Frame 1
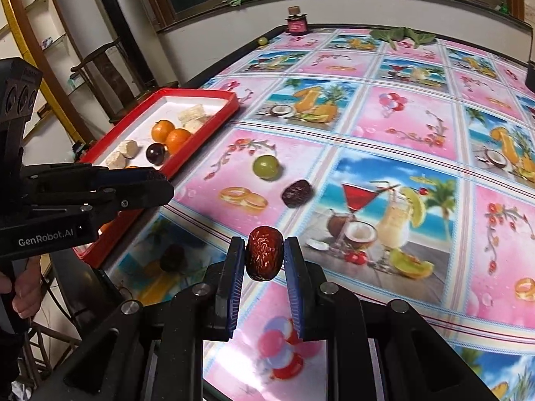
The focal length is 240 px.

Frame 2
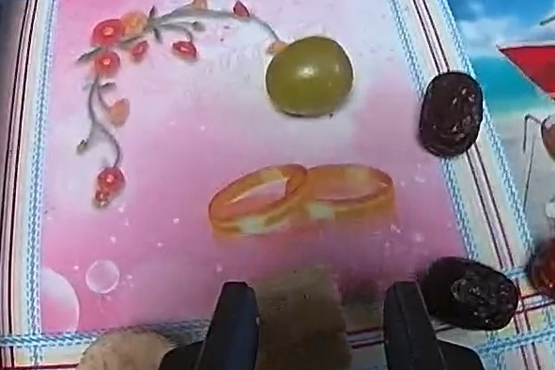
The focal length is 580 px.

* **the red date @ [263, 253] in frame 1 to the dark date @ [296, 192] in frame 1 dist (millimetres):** 89
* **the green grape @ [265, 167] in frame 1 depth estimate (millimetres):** 223
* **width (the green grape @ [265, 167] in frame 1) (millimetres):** 26
